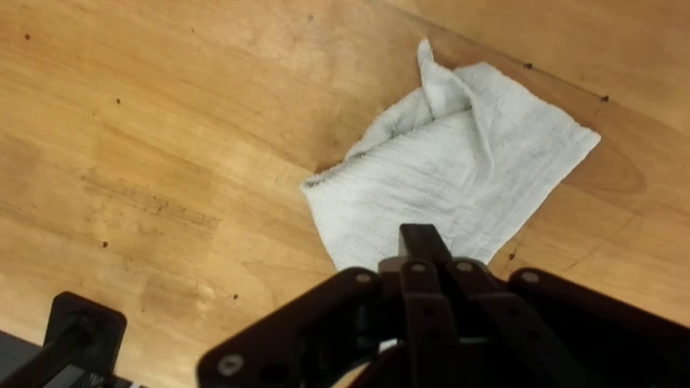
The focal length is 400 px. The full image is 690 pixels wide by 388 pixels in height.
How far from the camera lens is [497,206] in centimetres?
35.2

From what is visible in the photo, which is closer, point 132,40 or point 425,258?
point 425,258

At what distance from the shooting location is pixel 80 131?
36.3 cm

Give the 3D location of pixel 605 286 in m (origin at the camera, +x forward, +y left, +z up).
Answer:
(0.367, -0.240, -0.084)

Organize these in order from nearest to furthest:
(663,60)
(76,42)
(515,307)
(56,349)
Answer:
(515,307), (663,60), (76,42), (56,349)

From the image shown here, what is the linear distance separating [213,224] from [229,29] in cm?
17.5

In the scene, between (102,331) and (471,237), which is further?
(102,331)

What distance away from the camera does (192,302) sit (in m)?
0.40

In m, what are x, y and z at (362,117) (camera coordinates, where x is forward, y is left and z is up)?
(0.341, -0.014, 0.068)

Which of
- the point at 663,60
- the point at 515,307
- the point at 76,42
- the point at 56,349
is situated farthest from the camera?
the point at 56,349

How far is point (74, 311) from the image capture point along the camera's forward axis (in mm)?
403

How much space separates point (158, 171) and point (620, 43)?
40.6cm

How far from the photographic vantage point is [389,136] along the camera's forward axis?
336 millimetres

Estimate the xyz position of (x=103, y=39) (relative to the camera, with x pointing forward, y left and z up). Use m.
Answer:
(0.340, 0.209, 0.134)

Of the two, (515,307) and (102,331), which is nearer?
(515,307)

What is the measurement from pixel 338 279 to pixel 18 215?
420 mm

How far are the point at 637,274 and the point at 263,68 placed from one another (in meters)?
0.38

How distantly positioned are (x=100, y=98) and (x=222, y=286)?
20.6cm

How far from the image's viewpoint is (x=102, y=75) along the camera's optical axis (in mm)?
348

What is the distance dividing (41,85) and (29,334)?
0.878 ft

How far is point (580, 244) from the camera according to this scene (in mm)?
358

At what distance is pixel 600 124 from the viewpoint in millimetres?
329

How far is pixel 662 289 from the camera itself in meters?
0.36
